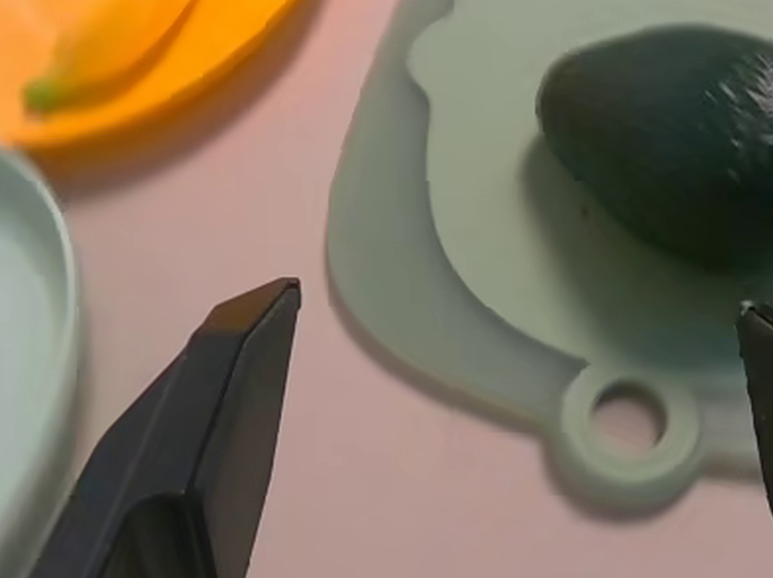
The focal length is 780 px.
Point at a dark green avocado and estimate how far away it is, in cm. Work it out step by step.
Location: (718, 142)
Endpoints: (659, 247), (743, 37)
Size in the image = √((743 − 659)² + (247 − 37)²) = 226 px
Physical size ≈ 5.1 cm
Distance from the camera = focal length × physical size / size in the image = 780 × 5.1 / 226 = 17.6 cm
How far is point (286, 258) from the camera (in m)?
0.242
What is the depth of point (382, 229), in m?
0.238
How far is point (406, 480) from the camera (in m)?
0.201
